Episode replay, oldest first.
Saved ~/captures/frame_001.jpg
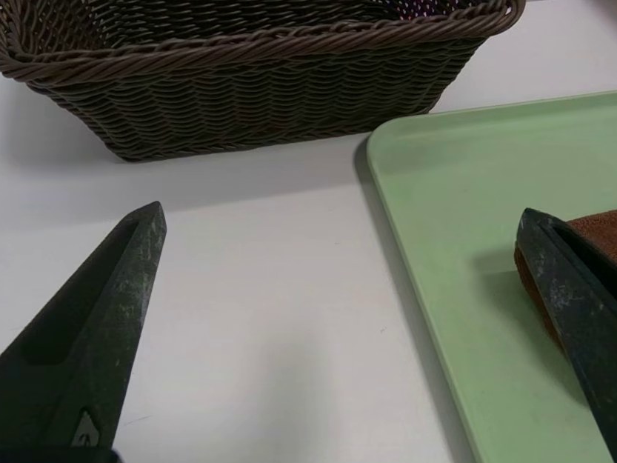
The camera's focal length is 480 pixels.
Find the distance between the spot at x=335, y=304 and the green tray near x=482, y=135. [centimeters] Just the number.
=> 17.3
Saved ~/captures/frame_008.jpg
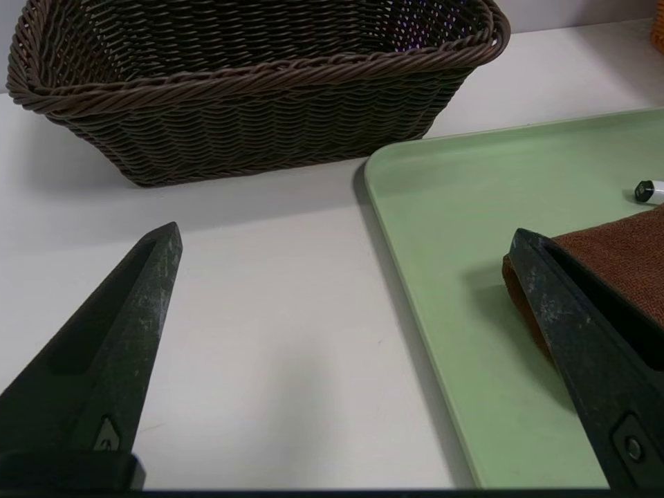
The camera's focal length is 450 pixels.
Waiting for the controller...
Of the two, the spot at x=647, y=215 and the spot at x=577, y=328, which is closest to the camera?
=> spot at x=577, y=328
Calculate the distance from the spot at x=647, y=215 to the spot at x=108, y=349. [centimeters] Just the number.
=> 25.7
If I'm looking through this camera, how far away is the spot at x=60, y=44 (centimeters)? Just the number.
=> 29.0
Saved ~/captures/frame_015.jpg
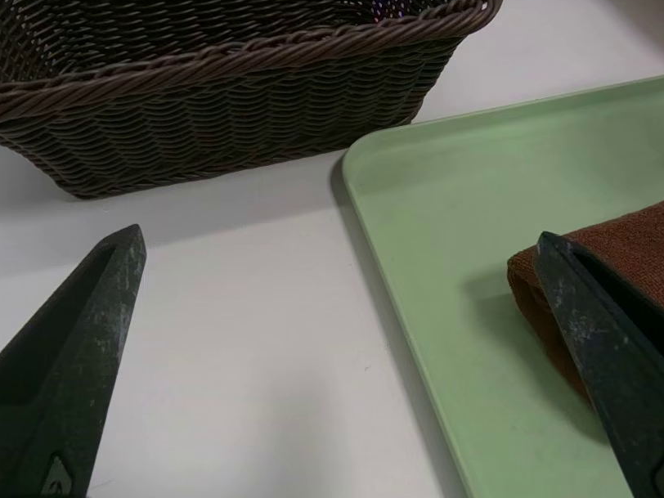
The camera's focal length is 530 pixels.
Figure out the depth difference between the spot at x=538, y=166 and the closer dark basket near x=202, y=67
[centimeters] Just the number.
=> 9.2
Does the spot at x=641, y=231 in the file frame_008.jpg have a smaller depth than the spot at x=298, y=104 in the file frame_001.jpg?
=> yes
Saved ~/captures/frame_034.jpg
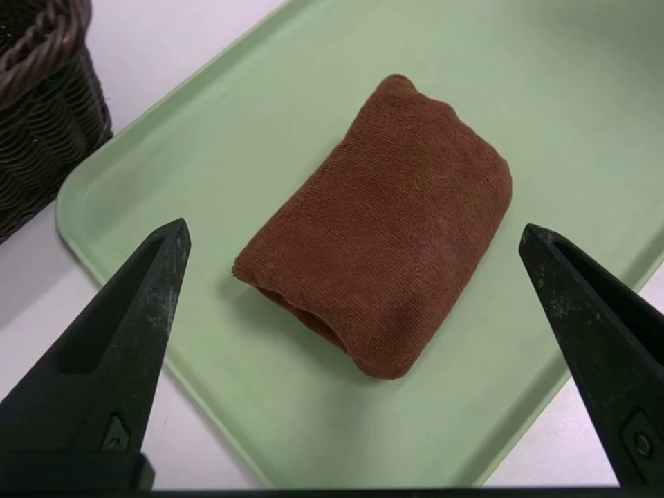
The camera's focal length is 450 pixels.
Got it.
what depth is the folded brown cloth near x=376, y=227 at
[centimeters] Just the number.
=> 17.8
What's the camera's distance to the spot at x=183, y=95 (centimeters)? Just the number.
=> 27.9
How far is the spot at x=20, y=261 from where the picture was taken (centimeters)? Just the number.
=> 25.6
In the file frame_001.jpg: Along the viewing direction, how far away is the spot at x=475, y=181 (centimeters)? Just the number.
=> 31.3
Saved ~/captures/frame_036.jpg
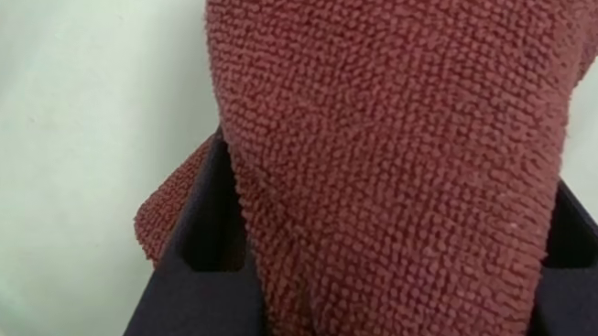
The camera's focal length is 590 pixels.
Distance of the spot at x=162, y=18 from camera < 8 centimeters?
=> no
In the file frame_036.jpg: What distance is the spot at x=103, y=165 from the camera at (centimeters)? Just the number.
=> 19.8
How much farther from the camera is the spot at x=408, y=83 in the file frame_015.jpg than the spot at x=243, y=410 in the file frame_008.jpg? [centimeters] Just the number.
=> 7.7
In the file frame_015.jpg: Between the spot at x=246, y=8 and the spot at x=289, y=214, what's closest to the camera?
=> spot at x=289, y=214
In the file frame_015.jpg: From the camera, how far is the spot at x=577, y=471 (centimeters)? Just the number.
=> 21.9
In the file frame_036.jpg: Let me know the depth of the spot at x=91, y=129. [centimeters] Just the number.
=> 20.0
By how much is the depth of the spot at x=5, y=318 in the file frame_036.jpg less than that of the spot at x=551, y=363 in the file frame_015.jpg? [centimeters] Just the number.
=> 4.9
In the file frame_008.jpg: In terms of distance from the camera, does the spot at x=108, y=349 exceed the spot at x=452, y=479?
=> no
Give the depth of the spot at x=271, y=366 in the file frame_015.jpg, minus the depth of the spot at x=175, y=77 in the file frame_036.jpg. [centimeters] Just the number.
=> 5.7
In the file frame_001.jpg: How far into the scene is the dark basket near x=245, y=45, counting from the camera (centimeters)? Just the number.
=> 24.0
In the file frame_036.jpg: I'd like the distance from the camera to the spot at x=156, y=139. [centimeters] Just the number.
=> 19.5
